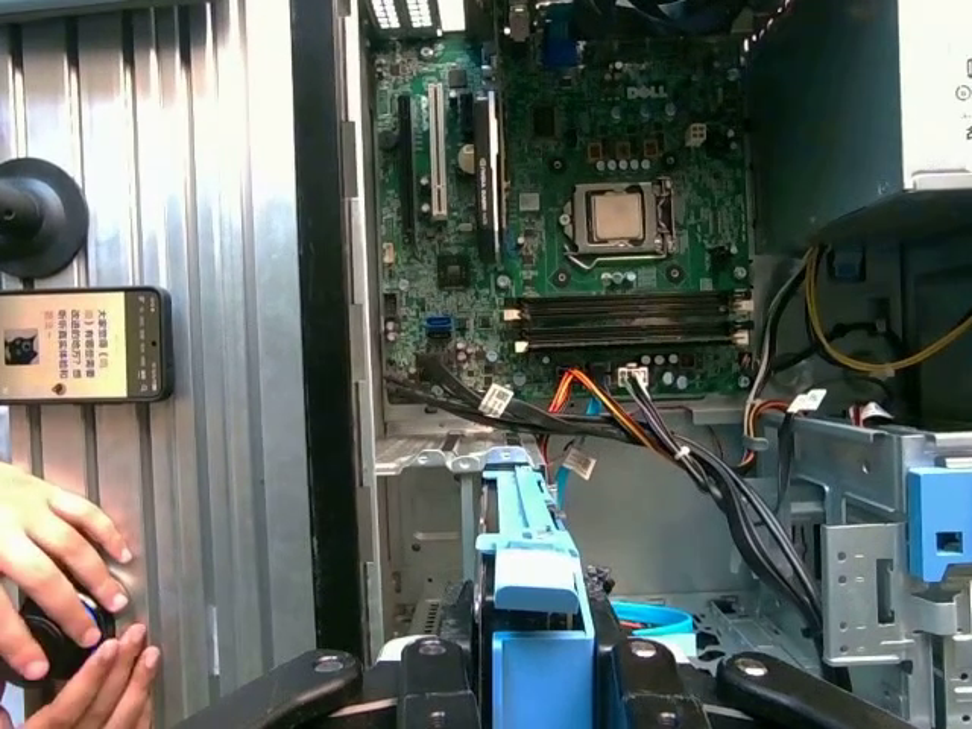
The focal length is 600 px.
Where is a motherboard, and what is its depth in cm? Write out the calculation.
Location: (562, 178)
Endpoints: (378, 215), (745, 212)
Span in the image = √((745 - 378)² + (215 - 212)²) = 367 px
Actual span ≈ 24.5 cm
Depth = focal length × actual span / span in the image = 600 × 24.5 / 367 = 40.1 cm
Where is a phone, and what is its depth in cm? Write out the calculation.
Location: (79, 345)
Endpoints: (85, 290), (87, 402)
Span in the image = √((87 - 85)² + (402 - 290)²) = 112 px
Actual span ≈ 7.7 cm
Depth = focal length × actual span / span in the image = 600 × 7.7 / 112 = 41.2 cm
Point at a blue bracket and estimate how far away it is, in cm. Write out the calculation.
Location: (939, 492)
Endpoints: (939, 468), (939, 580)
Span in the image = 580 - 468 = 112 px
Actual span ≈ 4.6 cm
Depth = focal length × actual span / span in the image = 600 × 4.6 / 112 = 24.6 cm
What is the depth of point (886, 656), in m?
0.256
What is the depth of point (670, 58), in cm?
39.4
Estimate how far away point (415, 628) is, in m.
0.369
